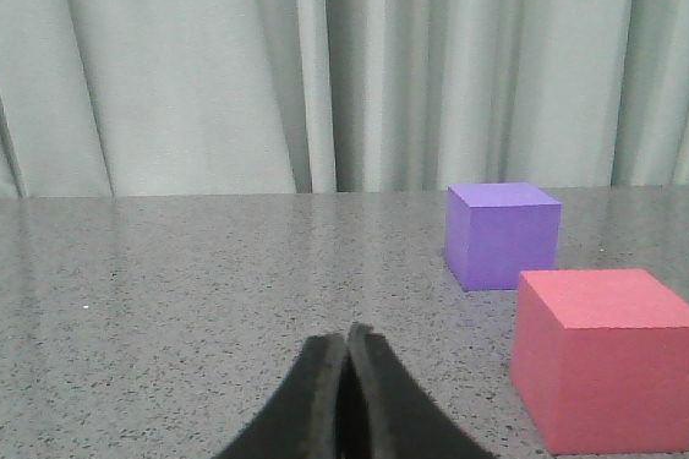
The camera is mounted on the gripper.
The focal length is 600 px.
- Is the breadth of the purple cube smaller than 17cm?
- yes
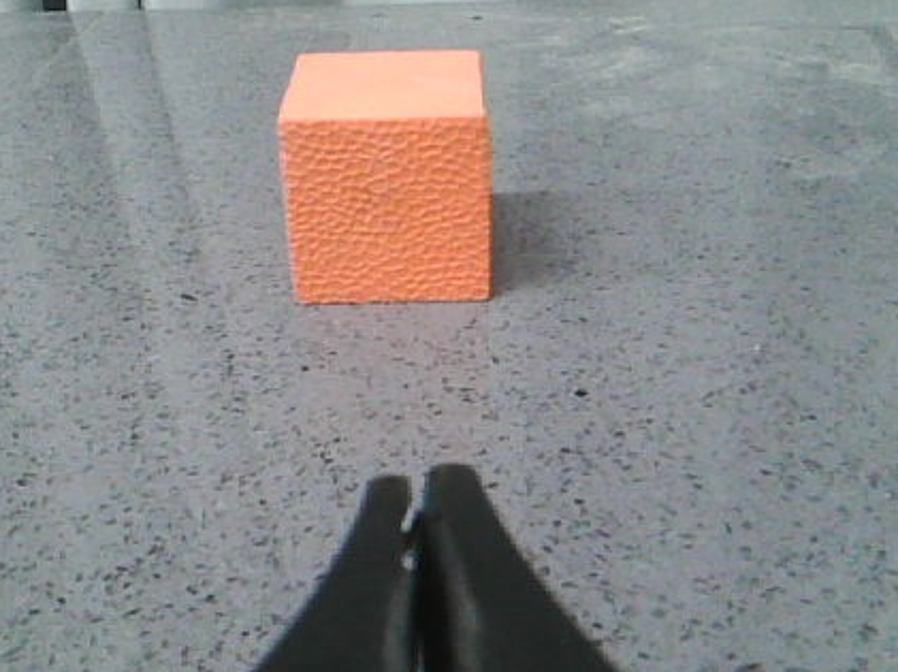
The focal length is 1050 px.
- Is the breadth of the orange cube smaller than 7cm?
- yes
